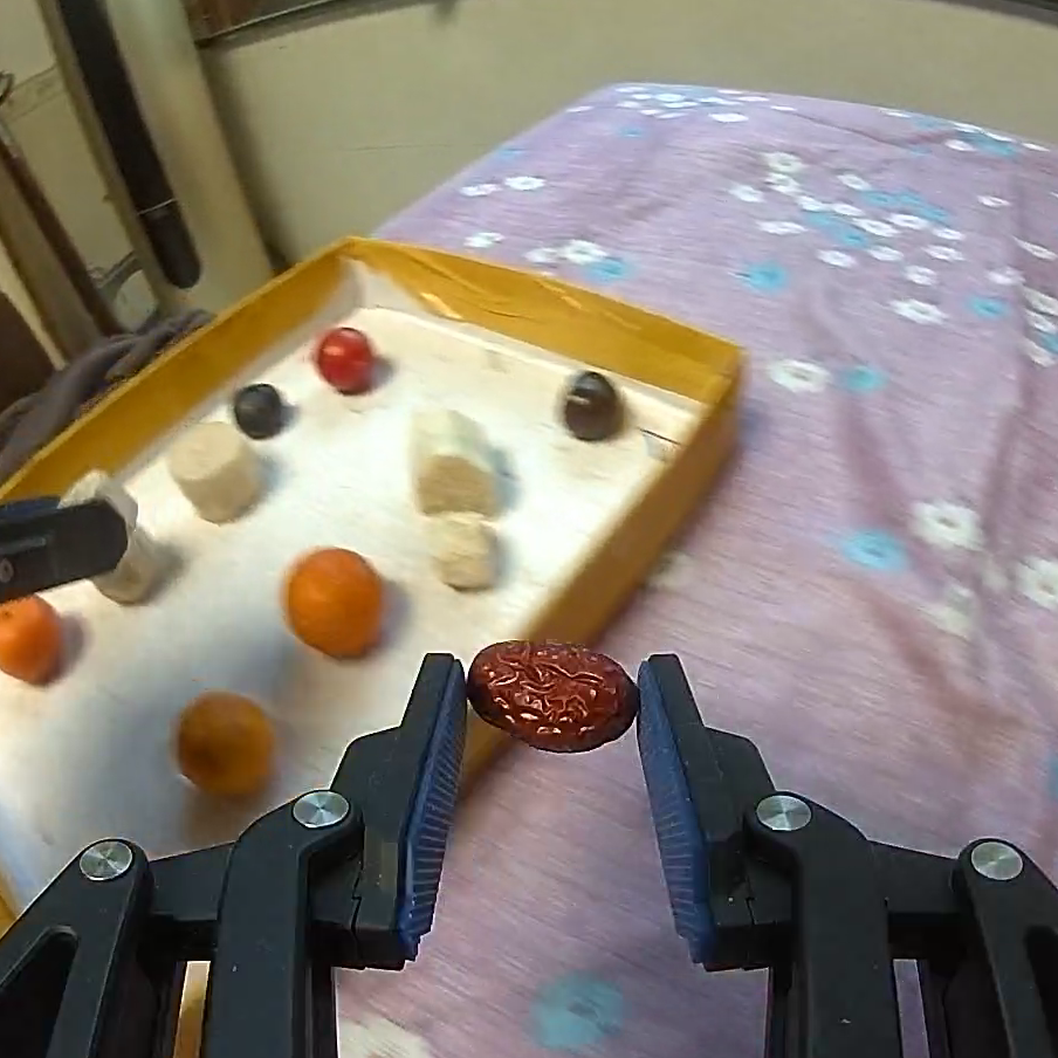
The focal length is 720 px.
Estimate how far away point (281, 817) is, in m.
0.07
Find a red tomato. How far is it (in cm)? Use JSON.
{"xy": [343, 354], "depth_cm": 31.3}
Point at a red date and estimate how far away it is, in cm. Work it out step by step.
Position in the image: (563, 698)
Edge pixels: (549, 750), (556, 643)
Size in pixels = sqrt((556 - 549)**2 + (750 - 643)**2) = 107 px
Physical size ~ 1.8 cm
Distance = focal length * physical size / size in pixels = 720 * 1.8 / 107 = 12.1 cm
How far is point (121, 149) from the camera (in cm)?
140.8
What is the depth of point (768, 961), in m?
0.07
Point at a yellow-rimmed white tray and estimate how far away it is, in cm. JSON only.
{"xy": [11, 771], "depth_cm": 20.1}
